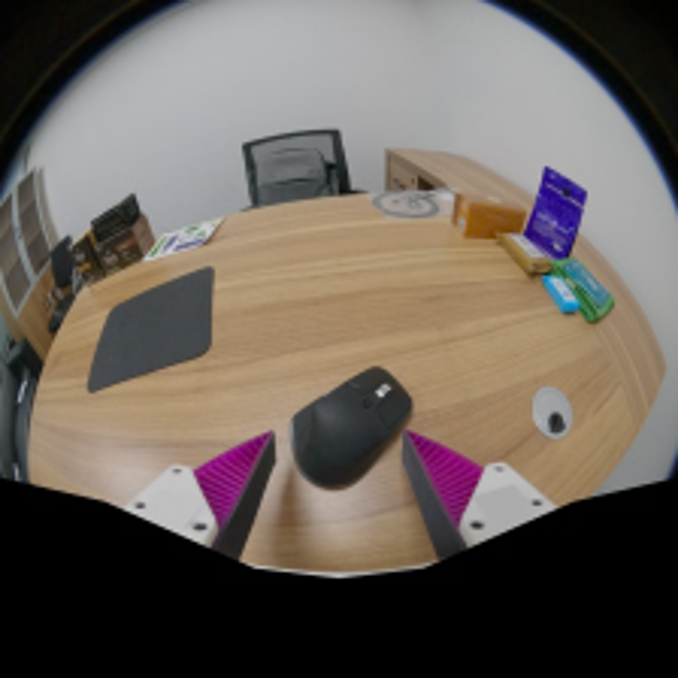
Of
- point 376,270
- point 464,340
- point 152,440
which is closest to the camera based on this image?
point 152,440

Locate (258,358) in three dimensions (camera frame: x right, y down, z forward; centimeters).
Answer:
(-9.2, 2.4, 29.3)

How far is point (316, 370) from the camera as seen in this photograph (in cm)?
27.9

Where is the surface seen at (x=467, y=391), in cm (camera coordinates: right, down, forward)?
(13.4, 5.7, 25.1)

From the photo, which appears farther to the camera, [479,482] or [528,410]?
[528,410]

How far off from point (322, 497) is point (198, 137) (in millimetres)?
1871

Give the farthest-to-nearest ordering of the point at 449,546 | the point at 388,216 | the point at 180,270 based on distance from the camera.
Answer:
the point at 388,216 > the point at 180,270 > the point at 449,546

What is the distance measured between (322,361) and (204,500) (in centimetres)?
21.6

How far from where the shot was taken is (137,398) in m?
0.26

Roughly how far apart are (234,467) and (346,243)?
0.41 meters

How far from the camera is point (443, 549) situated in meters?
0.07

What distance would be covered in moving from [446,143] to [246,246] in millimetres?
1615

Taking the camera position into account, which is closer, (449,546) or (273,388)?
(449,546)

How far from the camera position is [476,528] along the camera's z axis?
0.06 m

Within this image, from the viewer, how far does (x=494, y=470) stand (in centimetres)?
9.3

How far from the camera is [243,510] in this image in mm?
89

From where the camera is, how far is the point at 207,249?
0.48 metres

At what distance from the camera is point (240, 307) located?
1.151 feet

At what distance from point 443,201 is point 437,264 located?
1.024 feet

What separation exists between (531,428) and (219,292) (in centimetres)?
45.5

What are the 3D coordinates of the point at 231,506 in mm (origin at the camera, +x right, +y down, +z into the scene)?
(-41, 65, 80)

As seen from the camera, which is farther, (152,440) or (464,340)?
(464,340)

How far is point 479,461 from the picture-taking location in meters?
0.20
